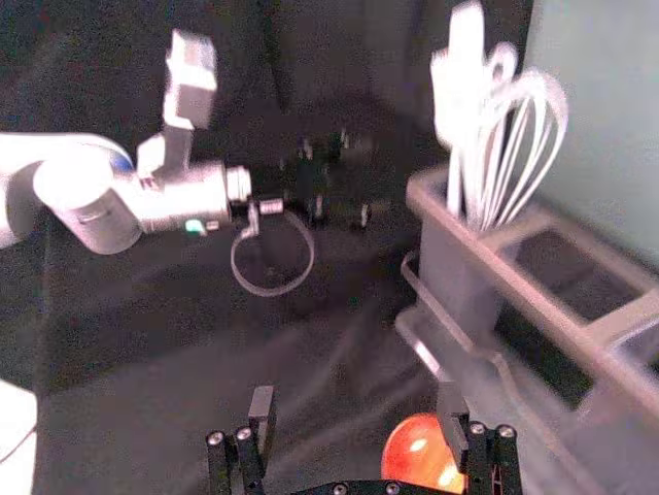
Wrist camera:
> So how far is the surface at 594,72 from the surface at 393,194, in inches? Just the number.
18.2
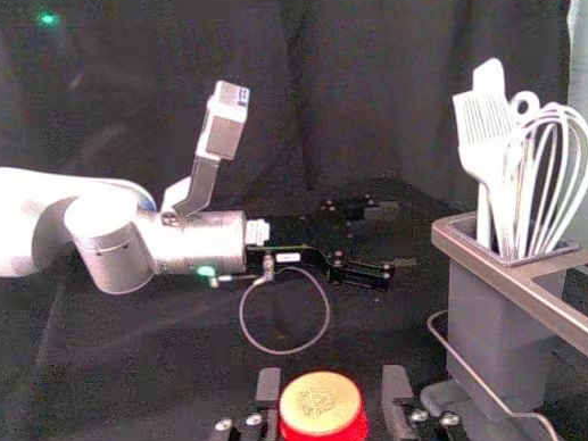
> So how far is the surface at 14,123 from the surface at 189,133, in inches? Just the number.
10.5
